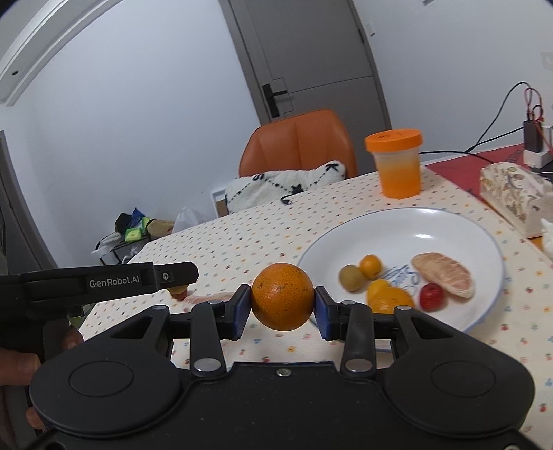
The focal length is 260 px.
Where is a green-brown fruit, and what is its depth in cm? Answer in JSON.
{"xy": [351, 278], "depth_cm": 24.1}
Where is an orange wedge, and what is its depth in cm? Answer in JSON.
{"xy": [386, 299], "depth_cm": 18.6}
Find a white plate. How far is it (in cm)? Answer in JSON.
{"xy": [397, 228], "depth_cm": 29.2}
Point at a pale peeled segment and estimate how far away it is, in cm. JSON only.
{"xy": [443, 278], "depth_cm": 18.9}
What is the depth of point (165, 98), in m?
1.50
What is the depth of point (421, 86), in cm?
103.8
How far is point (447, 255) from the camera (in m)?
0.23
